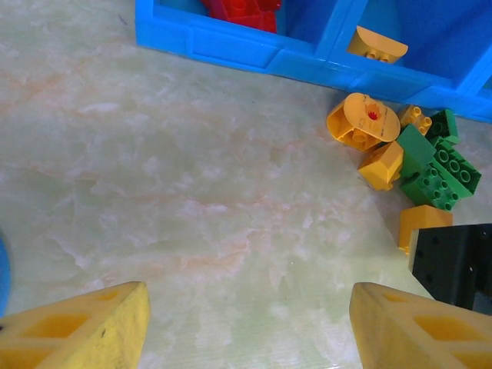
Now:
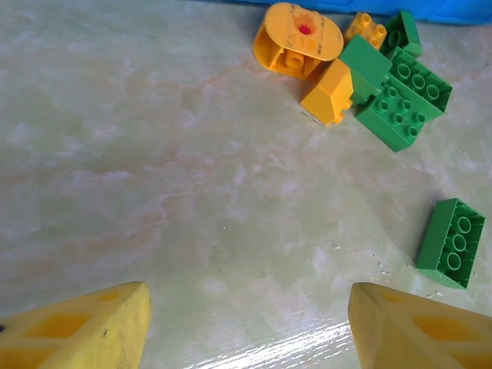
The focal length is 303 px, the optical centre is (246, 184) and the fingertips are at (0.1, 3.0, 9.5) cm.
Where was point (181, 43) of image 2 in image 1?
[273, 110]
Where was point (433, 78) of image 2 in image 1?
[467, 164]
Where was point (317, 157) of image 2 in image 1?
[368, 215]
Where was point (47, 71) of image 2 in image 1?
[176, 120]
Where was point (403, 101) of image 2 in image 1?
[441, 181]
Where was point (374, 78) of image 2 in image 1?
[420, 160]
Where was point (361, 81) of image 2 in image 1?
[410, 160]
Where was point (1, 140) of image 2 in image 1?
[137, 167]
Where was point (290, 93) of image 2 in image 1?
[351, 160]
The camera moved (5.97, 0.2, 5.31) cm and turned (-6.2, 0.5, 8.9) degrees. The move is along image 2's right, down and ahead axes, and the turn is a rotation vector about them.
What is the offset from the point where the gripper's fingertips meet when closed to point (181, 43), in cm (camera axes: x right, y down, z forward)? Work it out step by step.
Match in image 1: (273, 110)
Lens distortion: small
Without the rotation = (273, 110) rotated by (6.2, -0.5, -8.9) degrees = (256, 71)
Parallax in x = 256 - 181 = 75 px
Pixels from centre = 256 - 246 = 10 px
Depth = (focal length * move right - pixels from centre * move ahead) / parallax = (303 * 5.97 - 10 * 5.31) / 75 = (1808.91 - 53.1) / 75 = 1755.81 / 75 = 23.4 cm
Right of the camera = (x - centre x) * depth / focal length = (181 - 246) * 23.4 / 303 = -5.0 cm
Down from the camera = (y - centre y) * depth / focal length = (43 - 184) * 23.4 / 303 = -10.9 cm
Offset = (right, down, depth) - fingertips = (-5.0, -10.9, 23.4) - (0.1, 3.0, 9.5) = (-5.1, -13.9, 13.9) cm
Would the fingertips close on that exact spot? no
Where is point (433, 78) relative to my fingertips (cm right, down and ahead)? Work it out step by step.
Match in image 1: (467, 164)
Lens distortion: small
Without the rotation = (467, 164) rotated by (6.2, -0.5, -8.9) degrees = (459, 97)
Parallax in x = 459 - 433 = 26 px
Pixels from centre = 459 - 246 = 213 px
Depth = (focal length * move right - pixels from centre * move ahead) / parallax = (303 * 5.97 - 213 * 5.31) / 26 = (1808.91 - 1131.03) / 26 = 677.88 / 26 = 26.1 cm
Right of the camera: about 16.4 cm
Down from the camera: about -9.3 cm
Offset = (right, down, depth) - fingertips = (16.4, -9.3, 26.1) - (0.1, 3.0, 9.5) = (16.3, -12.3, 16.6) cm
Would the fingertips close on that exact spot? no
